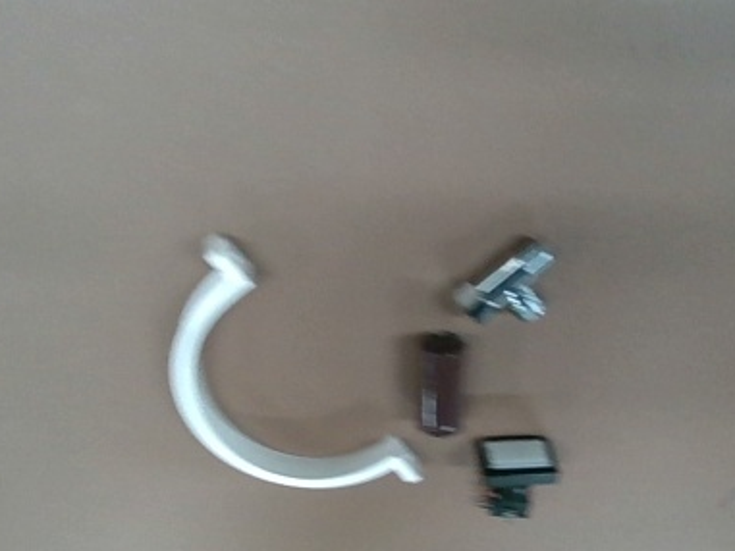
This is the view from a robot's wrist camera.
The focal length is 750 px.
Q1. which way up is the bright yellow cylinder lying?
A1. the cylinder is dark brown, not yellow.

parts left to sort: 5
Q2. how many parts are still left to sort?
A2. 5 parts

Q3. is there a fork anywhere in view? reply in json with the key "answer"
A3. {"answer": "no"}

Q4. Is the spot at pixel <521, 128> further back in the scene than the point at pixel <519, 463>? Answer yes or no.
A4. no

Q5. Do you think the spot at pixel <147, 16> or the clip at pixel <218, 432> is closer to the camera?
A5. the spot at pixel <147, 16>

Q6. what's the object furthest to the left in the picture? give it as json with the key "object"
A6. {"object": "white curved clip"}

